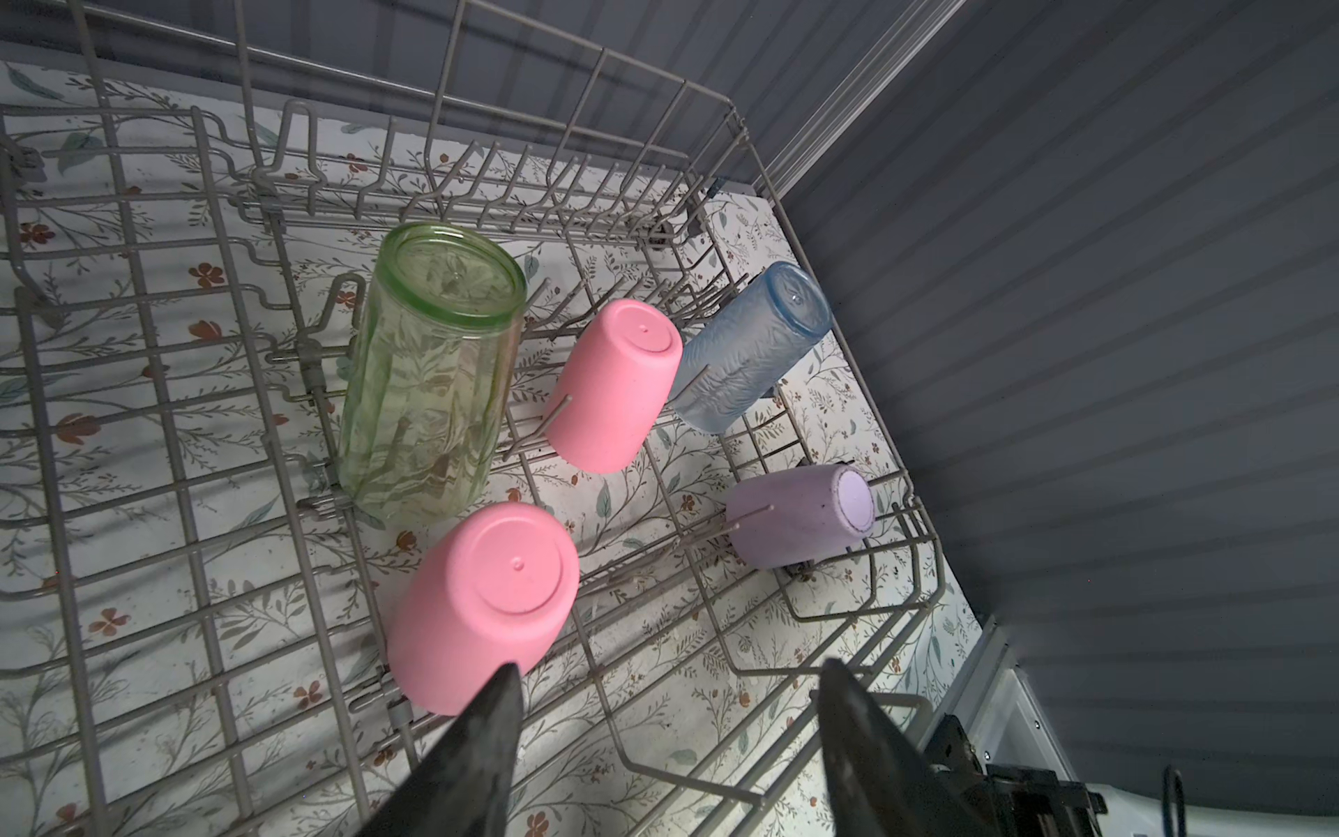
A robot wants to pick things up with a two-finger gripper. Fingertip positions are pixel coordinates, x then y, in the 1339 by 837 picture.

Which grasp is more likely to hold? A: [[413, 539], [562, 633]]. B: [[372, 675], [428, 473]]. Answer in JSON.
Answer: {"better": "A", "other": "slips"}

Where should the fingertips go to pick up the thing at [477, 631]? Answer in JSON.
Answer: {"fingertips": [[396, 558], [561, 642]]}

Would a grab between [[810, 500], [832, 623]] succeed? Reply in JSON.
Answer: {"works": false, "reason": "finger_hits_object"}

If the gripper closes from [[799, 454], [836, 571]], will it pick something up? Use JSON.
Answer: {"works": true}

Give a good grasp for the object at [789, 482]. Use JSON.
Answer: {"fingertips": [[808, 455], [831, 568]]}

